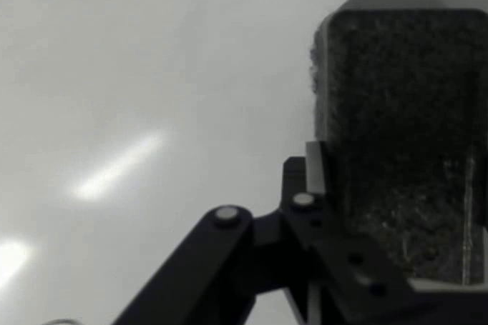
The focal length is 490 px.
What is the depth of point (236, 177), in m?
0.185
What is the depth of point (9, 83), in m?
0.173
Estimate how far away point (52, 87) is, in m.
0.174
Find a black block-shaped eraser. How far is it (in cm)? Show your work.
Position in the image: (407, 91)
Edges: (324, 146), (486, 146)
Span in pixels = 486 - 324 = 162 px
Physical span ≈ 4.9 cm
Depth = focal length × physical span / span in pixels = 490 × 4.9 / 162 = 14.8 cm
